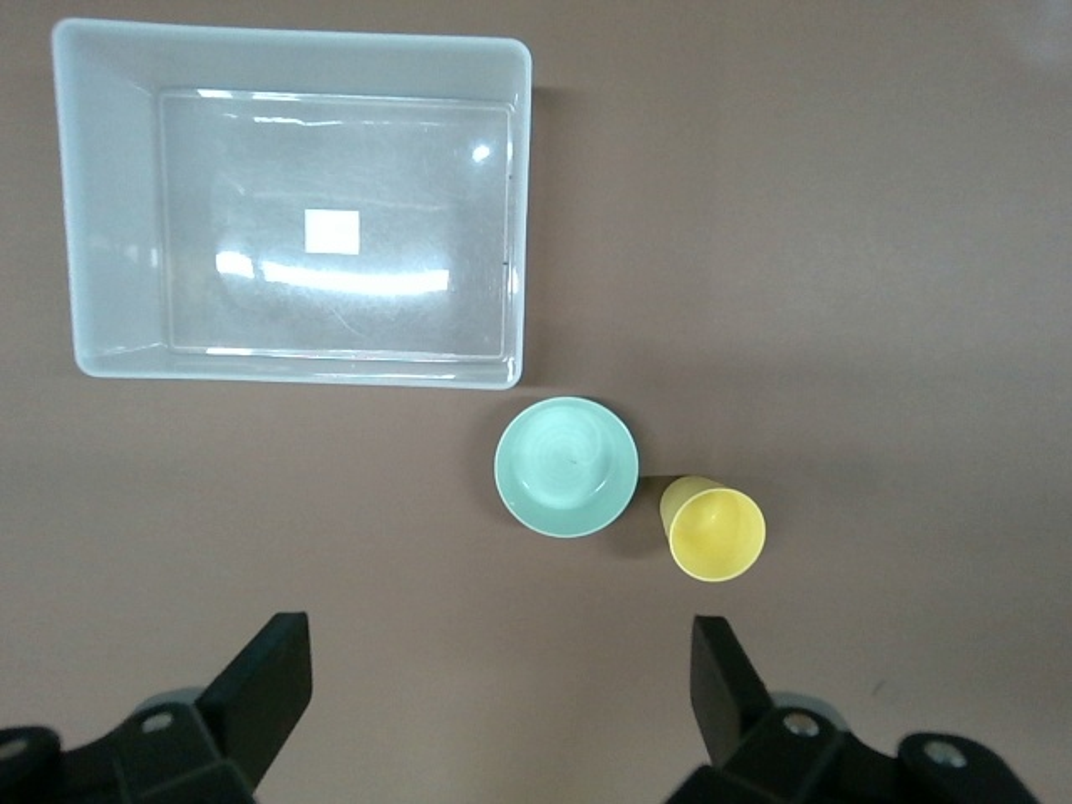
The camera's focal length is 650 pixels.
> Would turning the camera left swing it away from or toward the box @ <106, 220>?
toward
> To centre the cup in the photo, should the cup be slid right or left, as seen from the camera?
left
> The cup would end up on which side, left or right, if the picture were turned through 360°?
right
